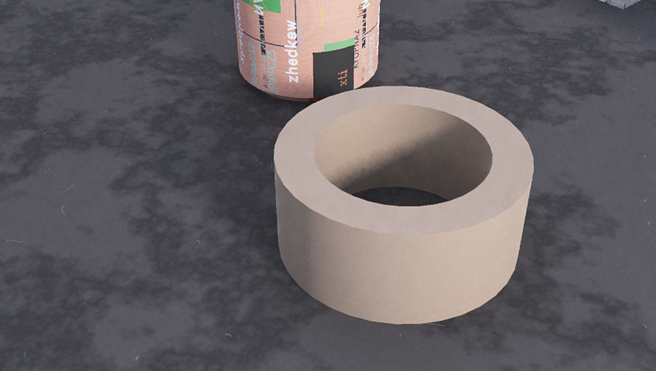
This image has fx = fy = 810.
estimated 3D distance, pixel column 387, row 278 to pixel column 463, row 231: 0.035m
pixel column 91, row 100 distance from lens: 0.473m
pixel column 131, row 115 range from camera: 0.460m
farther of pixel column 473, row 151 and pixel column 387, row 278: pixel column 473, row 151
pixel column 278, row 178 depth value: 0.335m
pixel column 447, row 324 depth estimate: 0.331m
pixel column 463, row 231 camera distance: 0.306m
